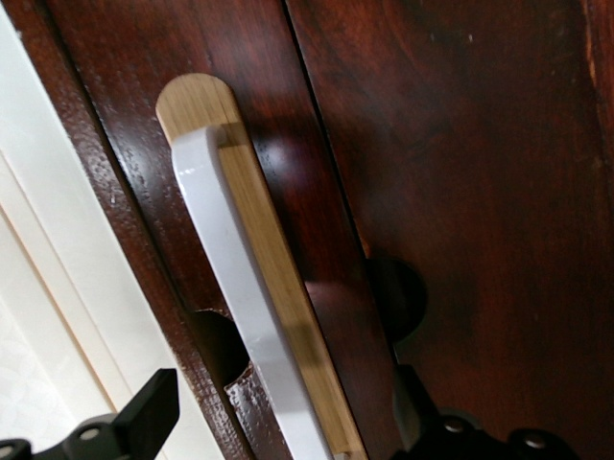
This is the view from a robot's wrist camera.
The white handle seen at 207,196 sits 82mm from the gripper's fingertips.
